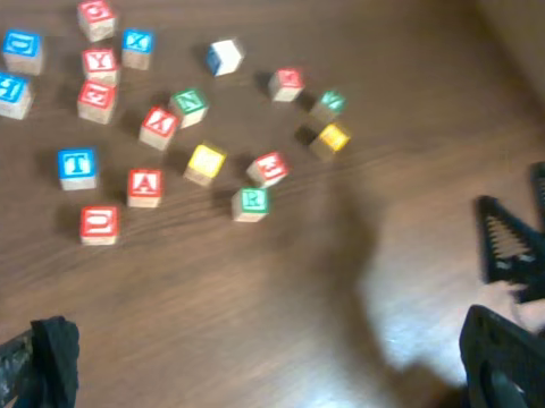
[request] What depth does the camera see the point at [450, 345] at in cm?
[reply] About 49.2 cm.
[request] Need to know the nearer one: the point at [78, 329] or the point at [375, 87].
[reply] The point at [78, 329].
[request] Verify: the point at [378, 308] has smaller depth from the camera than the point at [455, 249]. Yes or no?
[reply] Yes.
[request] Estimate the distance between the camera and the point at [350, 258]. In cm, please.
[reply] About 47.6 cm.
[request] Need depth of the point at [430, 193] from the camera. In cm, please.
[reply] About 57.8 cm.
